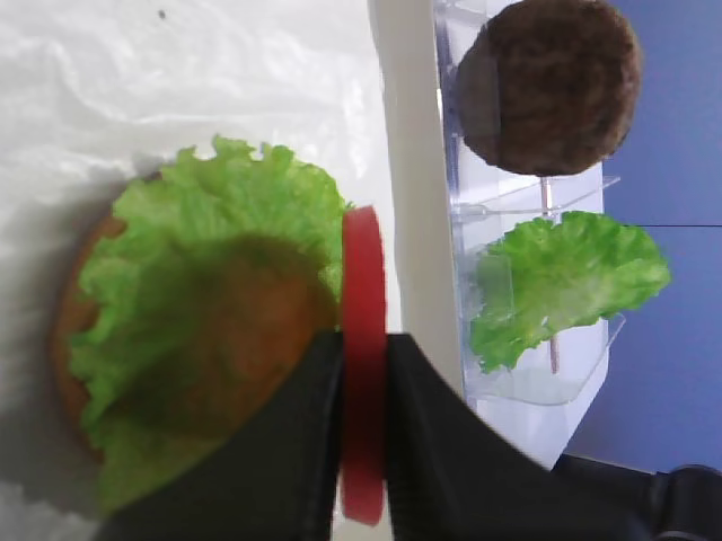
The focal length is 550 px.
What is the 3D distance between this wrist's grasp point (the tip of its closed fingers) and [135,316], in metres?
0.056

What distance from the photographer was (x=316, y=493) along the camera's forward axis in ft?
0.211

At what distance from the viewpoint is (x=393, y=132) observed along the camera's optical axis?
25.0 centimetres

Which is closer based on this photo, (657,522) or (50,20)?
(50,20)

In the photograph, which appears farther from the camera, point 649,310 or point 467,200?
point 649,310

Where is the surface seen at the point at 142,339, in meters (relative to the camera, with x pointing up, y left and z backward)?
(-0.023, 0.052, -0.132)

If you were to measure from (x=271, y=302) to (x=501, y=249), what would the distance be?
0.604 feet

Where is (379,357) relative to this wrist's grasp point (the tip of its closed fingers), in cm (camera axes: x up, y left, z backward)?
(0.7, -0.2, 1.7)

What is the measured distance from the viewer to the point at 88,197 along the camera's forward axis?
0.464ft

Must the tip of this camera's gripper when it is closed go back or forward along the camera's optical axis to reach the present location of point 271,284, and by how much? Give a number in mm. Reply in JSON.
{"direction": "forward", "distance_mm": 45}

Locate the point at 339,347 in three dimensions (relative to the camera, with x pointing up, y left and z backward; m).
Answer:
(-0.020, 0.005, -0.108)

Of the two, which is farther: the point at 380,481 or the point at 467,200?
the point at 467,200

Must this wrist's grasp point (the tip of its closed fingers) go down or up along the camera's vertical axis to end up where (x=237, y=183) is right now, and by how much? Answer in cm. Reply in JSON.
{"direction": "up", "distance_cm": 4.5}

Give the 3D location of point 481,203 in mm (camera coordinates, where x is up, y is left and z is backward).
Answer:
(25, -72, -337)

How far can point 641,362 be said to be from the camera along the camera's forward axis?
0.877 meters

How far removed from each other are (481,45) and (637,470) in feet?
1.257

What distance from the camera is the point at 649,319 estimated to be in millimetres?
854

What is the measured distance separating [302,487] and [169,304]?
88 millimetres

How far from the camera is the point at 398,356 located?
0.103 meters

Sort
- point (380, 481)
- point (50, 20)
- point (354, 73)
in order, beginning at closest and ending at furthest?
point (380, 481)
point (50, 20)
point (354, 73)

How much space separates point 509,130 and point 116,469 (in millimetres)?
232

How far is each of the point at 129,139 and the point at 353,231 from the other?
7.5cm

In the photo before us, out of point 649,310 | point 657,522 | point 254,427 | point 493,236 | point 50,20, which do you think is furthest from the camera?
point 649,310

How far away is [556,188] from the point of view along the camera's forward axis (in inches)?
18.20

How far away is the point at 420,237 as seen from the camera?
0.847 feet

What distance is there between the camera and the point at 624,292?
309 mm
